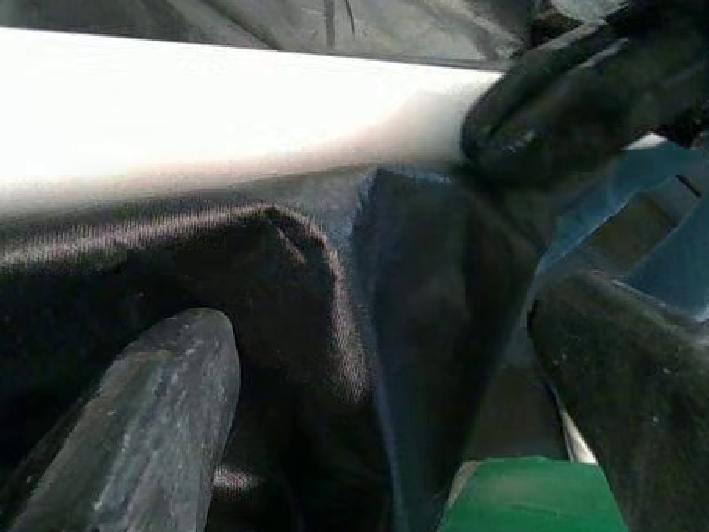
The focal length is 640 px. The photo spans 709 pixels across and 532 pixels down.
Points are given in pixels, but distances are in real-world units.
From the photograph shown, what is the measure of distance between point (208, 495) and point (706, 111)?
0.186 m

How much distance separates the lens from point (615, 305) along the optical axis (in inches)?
3.38

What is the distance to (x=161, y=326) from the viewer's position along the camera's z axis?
0.379ft

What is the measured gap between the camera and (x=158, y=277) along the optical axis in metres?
0.104

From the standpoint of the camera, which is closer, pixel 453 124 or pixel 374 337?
pixel 374 337

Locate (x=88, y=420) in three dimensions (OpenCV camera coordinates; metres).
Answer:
(-0.028, 0.016, 0.066)

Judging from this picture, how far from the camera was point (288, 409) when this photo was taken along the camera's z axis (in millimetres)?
114

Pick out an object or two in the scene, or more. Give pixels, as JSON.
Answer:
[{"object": "white leg tube", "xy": [140, 108]}]

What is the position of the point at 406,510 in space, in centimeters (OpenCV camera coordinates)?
(1.0, 4.9, 12.8)

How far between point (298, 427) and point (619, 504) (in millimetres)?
59

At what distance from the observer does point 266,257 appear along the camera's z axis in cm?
10.6

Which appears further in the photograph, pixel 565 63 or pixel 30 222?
pixel 565 63

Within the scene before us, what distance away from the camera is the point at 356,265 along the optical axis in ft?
0.384

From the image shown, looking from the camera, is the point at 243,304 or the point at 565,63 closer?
the point at 243,304

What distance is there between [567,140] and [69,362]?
13.6 cm

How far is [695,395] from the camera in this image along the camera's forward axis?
0.220 ft

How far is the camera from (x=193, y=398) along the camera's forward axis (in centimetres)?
7.9

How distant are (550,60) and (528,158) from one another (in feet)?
0.095
